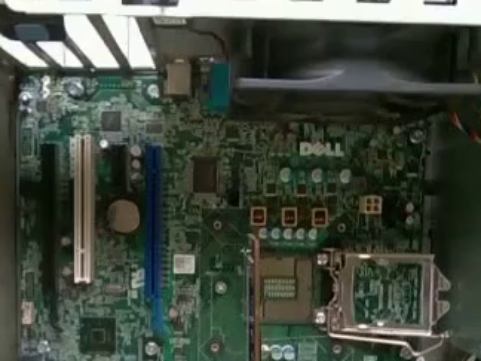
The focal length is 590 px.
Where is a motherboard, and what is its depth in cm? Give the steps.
Location: (149, 189)
Endpoints: (19, 272), (426, 258)
Span in the image = sqrt((426 - 19)^2 + (272 - 258)^2) = 407 px
Real span: about 24.1 cm
Distance = focal length * real span / span in the image = 590 * 24.1 / 407 = 34.9 cm
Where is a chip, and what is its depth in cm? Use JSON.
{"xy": [97, 330], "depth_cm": 36.0}
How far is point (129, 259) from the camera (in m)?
0.357
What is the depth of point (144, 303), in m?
0.360
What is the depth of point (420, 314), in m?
0.343
